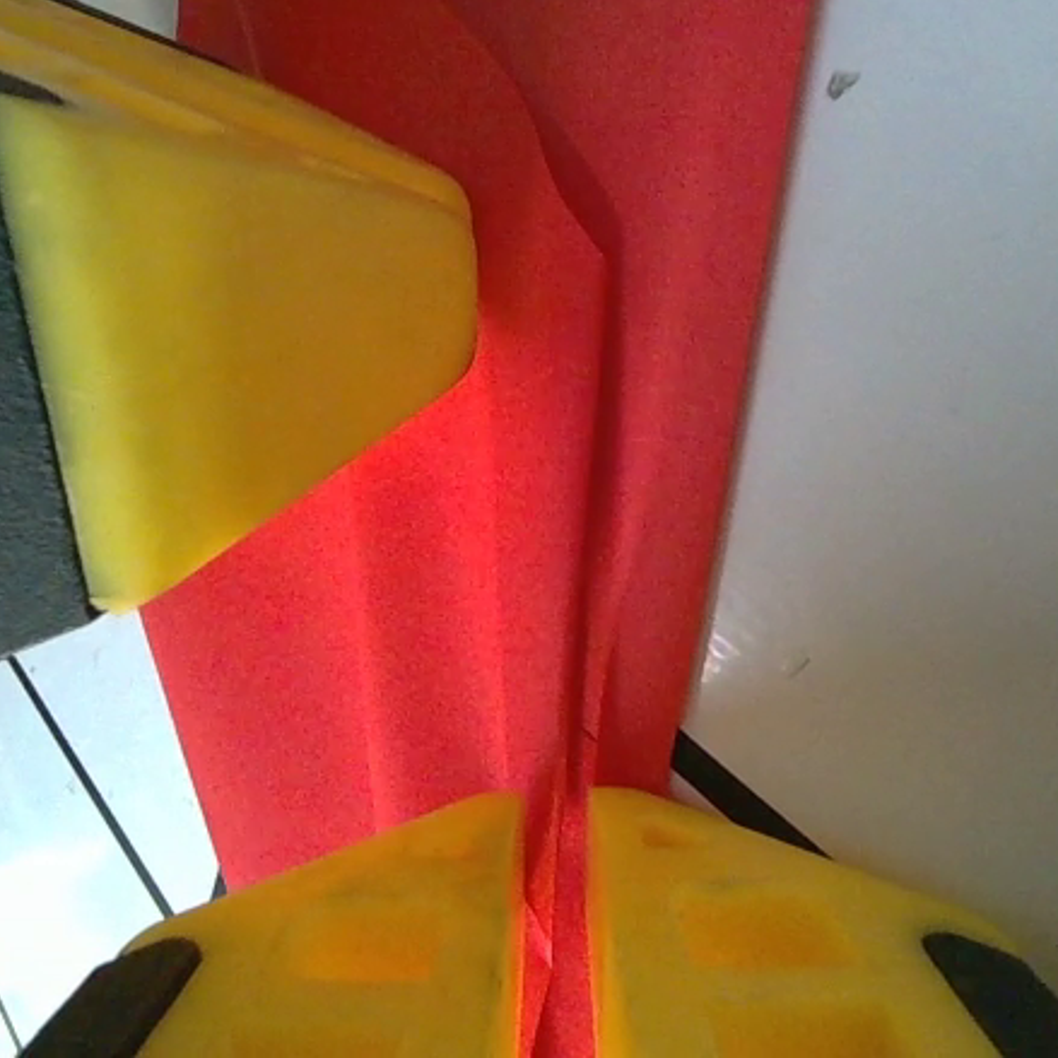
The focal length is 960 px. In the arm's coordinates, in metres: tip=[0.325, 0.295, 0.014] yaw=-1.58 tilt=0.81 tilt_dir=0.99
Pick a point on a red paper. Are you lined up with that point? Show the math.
Red paper: pixel (468, 618)
Spot straight below the gripper: (564, 836)
Error right in the picture ~ -0.013 m
Error up in the picture ~ 0.020 m
Picture right, in the arm's axes = (cos(yaw), sin(yaw)) = (cos(-1.58), sin(-1.58)) = (-0.009, -1.000)
Picture up, in the arm's axes = (-sin(yaw), cos(yaw)) = (1.000, -0.009)
Move = error right * picture right + error up * picture up = -0.013 * (-0.009, -1.000) + 0.020 * (1.000, -0.009) = (0.020, 0.013) m
Target = tip + move = (0.325, 0.295) + (0.020, 0.013) = (0.345, 0.308) m
Distance to move = sqrt(0.020**2 + 0.013**2) = 0.024 m
Lined up (within 0.02 m)? 0.024 >= 0.02, so no
